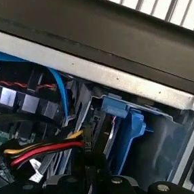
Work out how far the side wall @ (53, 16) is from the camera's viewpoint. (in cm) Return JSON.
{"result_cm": 15.0}
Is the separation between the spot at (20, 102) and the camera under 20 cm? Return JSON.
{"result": false}
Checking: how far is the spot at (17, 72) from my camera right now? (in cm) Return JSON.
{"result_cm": 21.7}
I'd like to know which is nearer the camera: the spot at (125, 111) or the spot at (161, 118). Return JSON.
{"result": "spot at (125, 111)"}
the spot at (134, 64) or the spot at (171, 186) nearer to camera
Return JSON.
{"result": "spot at (171, 186)"}
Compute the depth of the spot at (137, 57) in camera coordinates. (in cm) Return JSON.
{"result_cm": 16.2}
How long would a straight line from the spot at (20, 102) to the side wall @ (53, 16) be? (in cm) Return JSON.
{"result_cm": 11.1}
